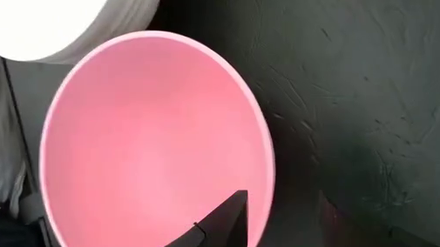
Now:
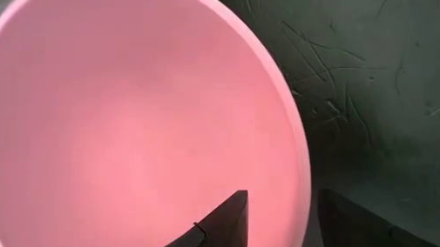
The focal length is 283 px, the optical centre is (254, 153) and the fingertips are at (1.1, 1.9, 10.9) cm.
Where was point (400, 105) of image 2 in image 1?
[357, 123]
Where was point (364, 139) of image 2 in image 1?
[332, 150]
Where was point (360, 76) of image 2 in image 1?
[325, 102]
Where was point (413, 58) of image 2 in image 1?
[364, 88]
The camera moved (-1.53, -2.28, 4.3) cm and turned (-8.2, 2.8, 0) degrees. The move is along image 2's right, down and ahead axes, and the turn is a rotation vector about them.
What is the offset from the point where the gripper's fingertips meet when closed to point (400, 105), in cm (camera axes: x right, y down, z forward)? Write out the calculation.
In image 1: (357, 123)
Lens distortion: small
With the camera's turn undone = (357, 123) rotated by (8.2, -2.8, 0) degrees = (344, 82)
Shift in x = 344 − 400 = -56 px
Pixels from centre = 344 − 254 = 90 px
Depth = (focal length × move right − pixels from centre × move ahead) ÷ shift = (283 × (-1.53) − 90 × 4.3) ÷ (-56) = (-432.99 − 387) ÷ (-56) = -819.99 ÷ (-56) = 14.6 cm
Right of the camera = (x − centre x) × depth ÷ focal length = (400 − 254) × 14.6 ÷ 283 = 7.5 cm
Down from the camera = (y − centre y) × depth ÷ focal length = (105 − 153) × 14.6 ÷ 283 = -2.5 cm
From the fingertips = (right, down, depth) − fingertips = (7.5, -2.5, 14.6) − (1.1, 1.9, 10.9) = (6.4, -4.4, 3.7) cm
Would closing now pinch that exact spot? no
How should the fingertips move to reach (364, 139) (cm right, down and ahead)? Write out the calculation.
In image 1: (332, 150)
Lens distortion: small
With the camera's turn undone = (332, 150) rotated by (8.2, -2.8, 0) degrees = (318, 109)
Shift in x = 318 − 364 = -46 px
Pixels from centre = 318 − 254 = 64 px
Depth = (focal length × move right − pixels from centre × move ahead) ÷ shift = (283 × (-1.53) − 64 × 4.3) ÷ (-46) = (-432.99 − 275.2) ÷ (-46) = -708.19 ÷ (-46) = 15.4 cm
Right of the camera = (x − centre x) × depth ÷ focal length = (364 − 254) × 15.4 ÷ 283 = 6.0 cm
Down from the camera = (y − centre y) × depth ÷ focal length = (139 − 153) × 15.4 ÷ 283 = -0.8 cm
From the fingertips = (right, down, depth) − fingertips = (6.0, -0.8, 15.4) − (1.1, 1.9, 10.9) = (4.9, -2.7, 4.5) cm
Would closing now pinch that exact spot? no
